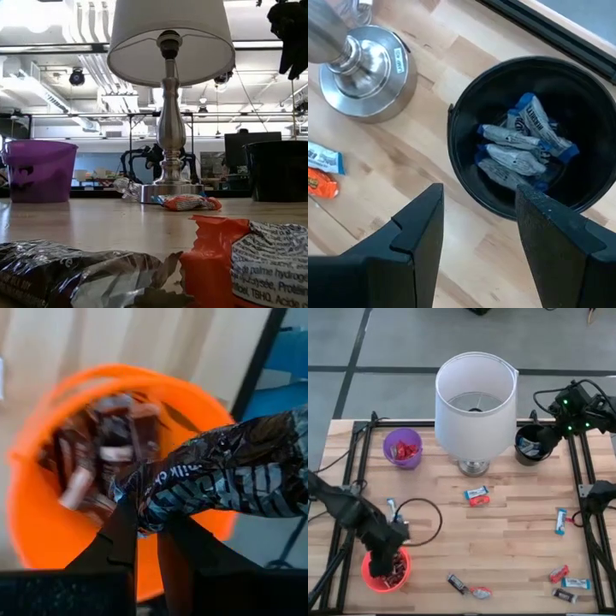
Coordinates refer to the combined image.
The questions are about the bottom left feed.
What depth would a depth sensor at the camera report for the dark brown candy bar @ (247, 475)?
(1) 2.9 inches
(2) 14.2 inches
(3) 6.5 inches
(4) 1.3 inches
1
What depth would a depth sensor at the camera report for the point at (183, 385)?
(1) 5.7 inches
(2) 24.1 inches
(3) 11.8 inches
1
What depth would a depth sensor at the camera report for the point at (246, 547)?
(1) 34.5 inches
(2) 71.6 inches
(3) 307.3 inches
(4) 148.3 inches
2
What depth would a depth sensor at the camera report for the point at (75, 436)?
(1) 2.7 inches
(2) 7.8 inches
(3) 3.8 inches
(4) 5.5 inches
2
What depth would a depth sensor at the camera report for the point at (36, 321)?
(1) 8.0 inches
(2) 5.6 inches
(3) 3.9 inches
1
